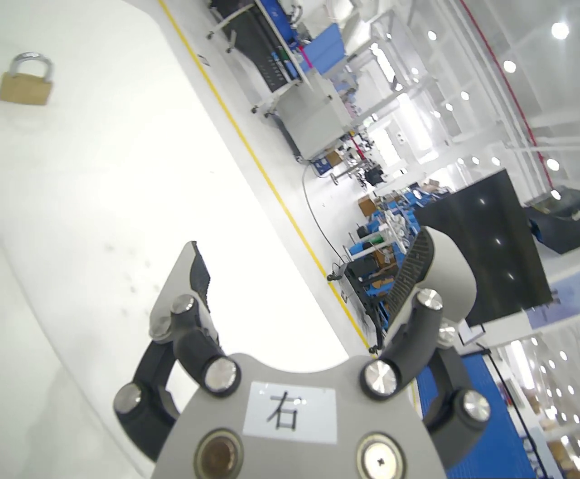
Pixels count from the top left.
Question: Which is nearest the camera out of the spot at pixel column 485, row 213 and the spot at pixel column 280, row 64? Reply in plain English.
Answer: The spot at pixel column 485, row 213.

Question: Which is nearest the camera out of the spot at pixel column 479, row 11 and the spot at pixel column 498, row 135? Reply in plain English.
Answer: The spot at pixel column 479, row 11.

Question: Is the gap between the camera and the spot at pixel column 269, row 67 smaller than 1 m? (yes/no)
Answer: No

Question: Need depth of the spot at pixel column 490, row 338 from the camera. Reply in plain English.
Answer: That's 2.80 m.

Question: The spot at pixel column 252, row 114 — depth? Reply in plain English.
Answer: It's roughly 2.67 m from the lens.

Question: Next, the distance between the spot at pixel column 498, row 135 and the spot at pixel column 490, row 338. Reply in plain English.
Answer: approx 4.99 m

